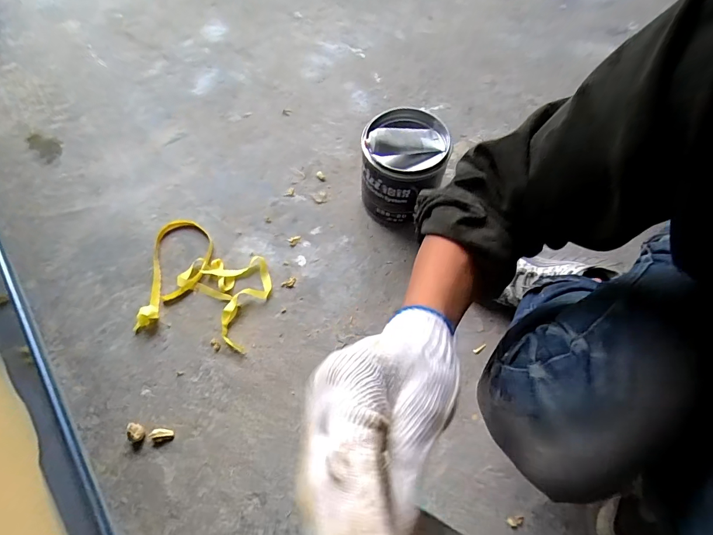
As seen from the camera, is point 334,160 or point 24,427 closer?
point 24,427

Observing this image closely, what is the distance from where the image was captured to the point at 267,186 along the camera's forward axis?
2.656 feet

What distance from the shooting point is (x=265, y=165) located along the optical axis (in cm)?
84.5

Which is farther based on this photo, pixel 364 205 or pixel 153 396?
pixel 364 205

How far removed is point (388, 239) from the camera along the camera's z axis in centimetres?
75.8

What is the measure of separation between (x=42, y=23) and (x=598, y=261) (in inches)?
55.10

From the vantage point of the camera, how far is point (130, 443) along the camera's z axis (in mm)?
601

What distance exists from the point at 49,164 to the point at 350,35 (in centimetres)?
76.6

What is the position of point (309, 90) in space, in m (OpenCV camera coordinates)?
(-0.119, -0.443, 0.981)

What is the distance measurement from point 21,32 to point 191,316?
0.941 meters

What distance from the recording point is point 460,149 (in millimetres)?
849

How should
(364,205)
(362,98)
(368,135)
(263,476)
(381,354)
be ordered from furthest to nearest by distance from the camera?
(362,98) > (364,205) > (368,135) > (263,476) > (381,354)

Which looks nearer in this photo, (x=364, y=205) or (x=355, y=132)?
(x=364, y=205)

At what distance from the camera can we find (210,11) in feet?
3.475

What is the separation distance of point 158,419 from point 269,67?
828 mm

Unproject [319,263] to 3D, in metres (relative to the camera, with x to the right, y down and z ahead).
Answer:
(-0.070, -0.008, 0.740)

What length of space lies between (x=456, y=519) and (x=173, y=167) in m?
0.826

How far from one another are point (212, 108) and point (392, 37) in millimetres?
501

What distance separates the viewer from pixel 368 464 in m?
0.158

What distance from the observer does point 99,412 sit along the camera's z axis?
0.613 m

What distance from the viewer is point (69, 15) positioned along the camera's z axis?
103.3cm

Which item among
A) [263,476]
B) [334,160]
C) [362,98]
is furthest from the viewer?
[362,98]

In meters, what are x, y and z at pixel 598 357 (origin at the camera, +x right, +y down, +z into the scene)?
(0.187, 0.070, 0.303)
